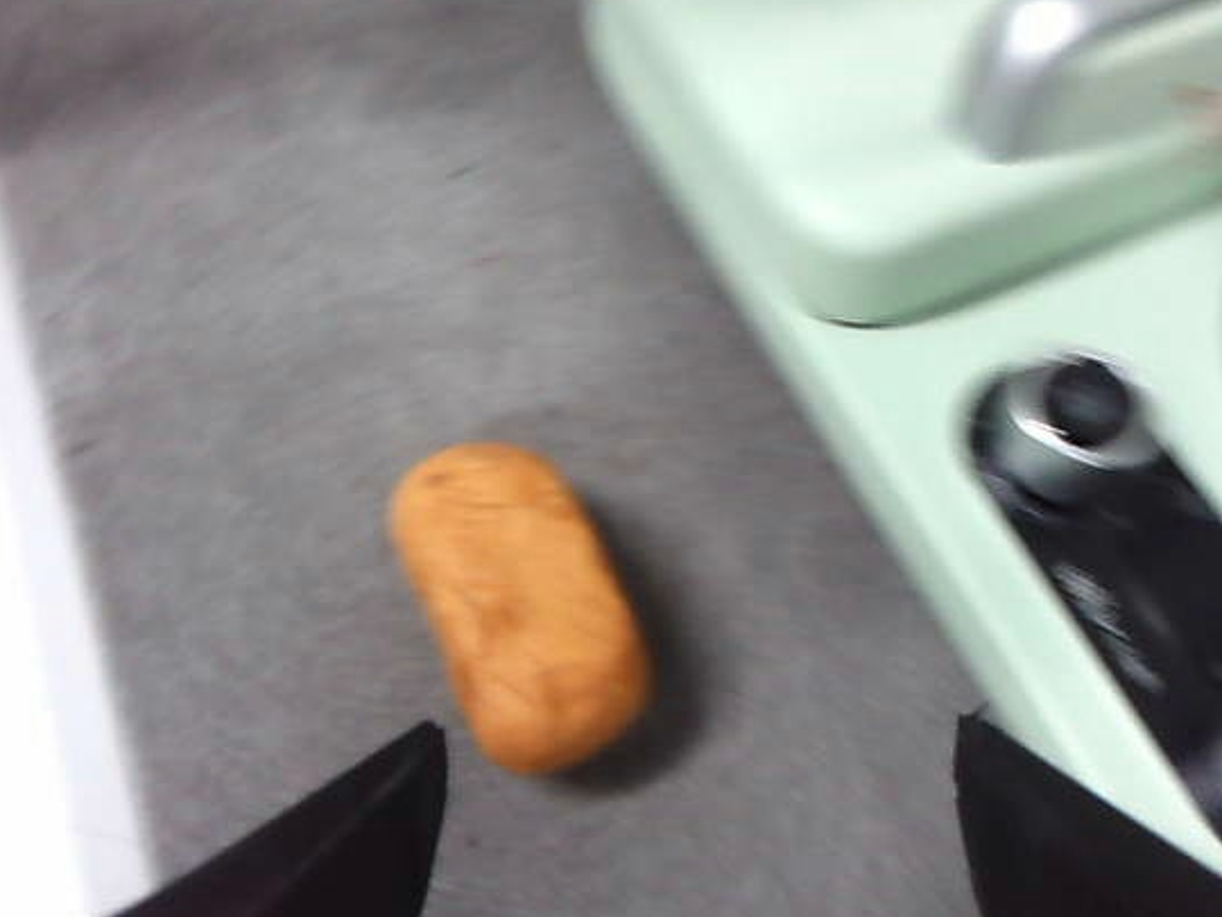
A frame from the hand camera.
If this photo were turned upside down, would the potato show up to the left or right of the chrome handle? right
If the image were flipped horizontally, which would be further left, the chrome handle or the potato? the chrome handle
